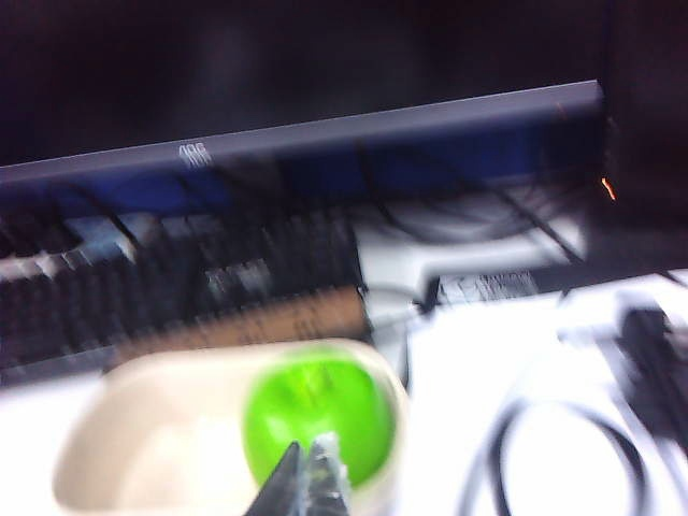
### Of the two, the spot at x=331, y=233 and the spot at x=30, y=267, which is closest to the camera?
spot at x=331, y=233

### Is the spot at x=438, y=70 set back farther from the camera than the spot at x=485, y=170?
no

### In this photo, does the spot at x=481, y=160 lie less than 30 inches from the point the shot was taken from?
yes

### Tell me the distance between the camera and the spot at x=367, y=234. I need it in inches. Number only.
20.3

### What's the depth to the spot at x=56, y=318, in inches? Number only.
16.4

